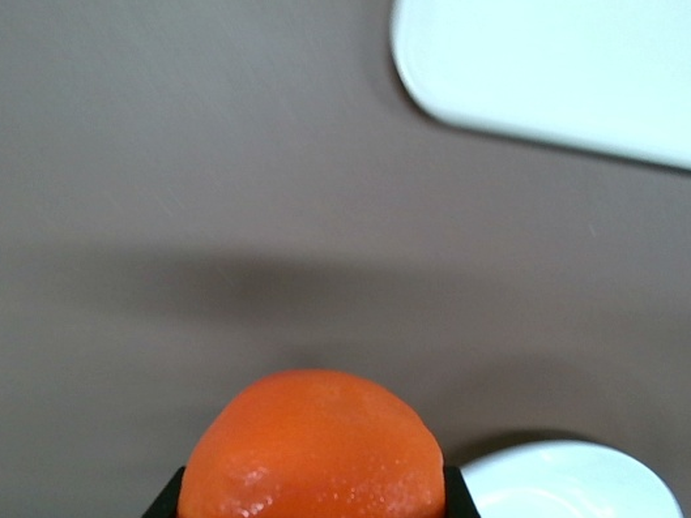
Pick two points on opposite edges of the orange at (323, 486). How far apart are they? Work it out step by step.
Real span ~ 6.5 cm
Endpoints: (182, 486), (443, 486)
Apparent span = 443 - 182 = 261 px
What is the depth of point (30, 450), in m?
0.241
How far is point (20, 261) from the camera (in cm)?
22.0
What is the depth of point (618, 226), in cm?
28.8
